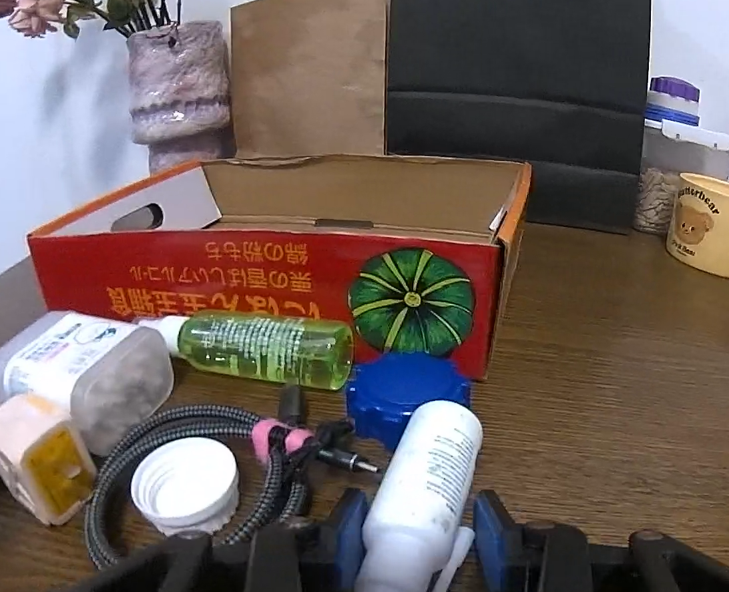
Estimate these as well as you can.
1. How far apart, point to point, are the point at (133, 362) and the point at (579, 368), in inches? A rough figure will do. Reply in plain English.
The straight-line distance between the point at (133, 362) and the point at (579, 368) is 9 inches.
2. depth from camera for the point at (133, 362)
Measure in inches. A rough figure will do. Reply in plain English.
The range from the camera to the point at (133, 362) is 8 inches.
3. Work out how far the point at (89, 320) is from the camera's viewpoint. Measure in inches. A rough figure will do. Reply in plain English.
The depth of the point at (89, 320) is 9 inches.
